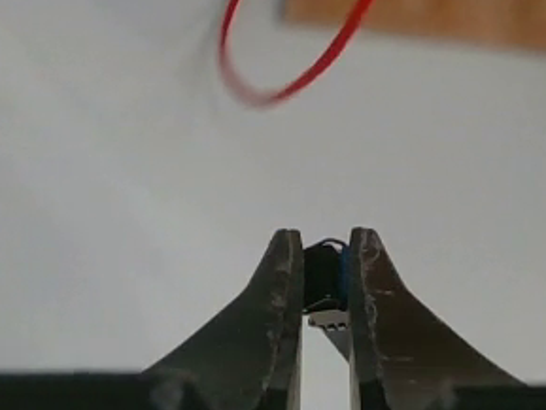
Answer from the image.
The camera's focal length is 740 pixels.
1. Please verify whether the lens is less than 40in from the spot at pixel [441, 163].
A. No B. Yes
B. Yes
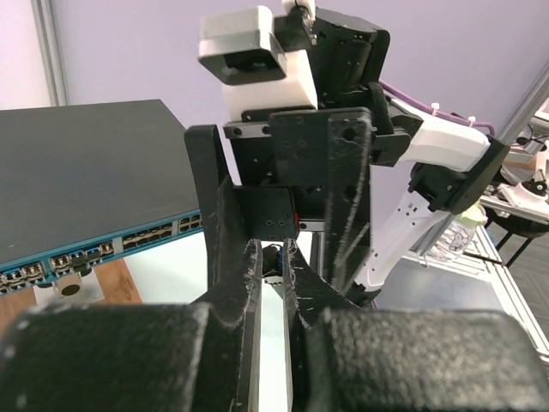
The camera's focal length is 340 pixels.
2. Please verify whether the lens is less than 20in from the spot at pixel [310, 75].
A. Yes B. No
A. Yes
